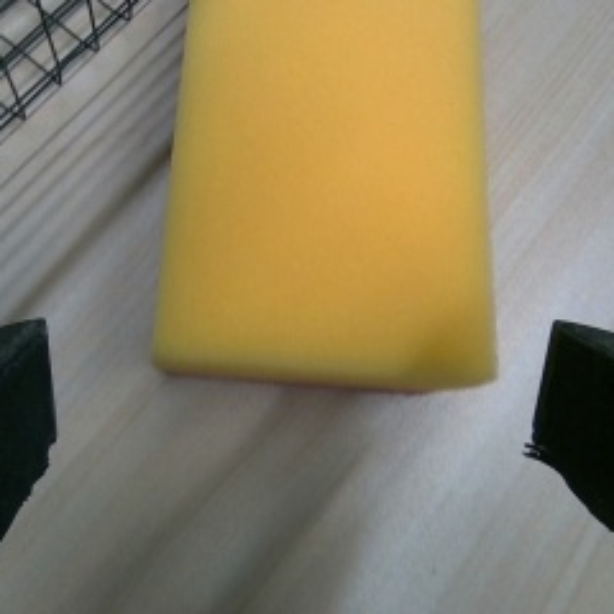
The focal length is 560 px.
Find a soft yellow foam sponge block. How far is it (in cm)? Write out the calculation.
Location: (326, 277)
Edges: (172, 195), (484, 195)
Size in the image = 484 - 172 = 312 px
Real size ≈ 6.7 cm
Depth = focal length × real size / size in the image = 560 × 6.7 / 312 = 12.0 cm
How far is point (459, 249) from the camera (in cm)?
11.5
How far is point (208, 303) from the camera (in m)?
0.11
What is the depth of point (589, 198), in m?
0.16
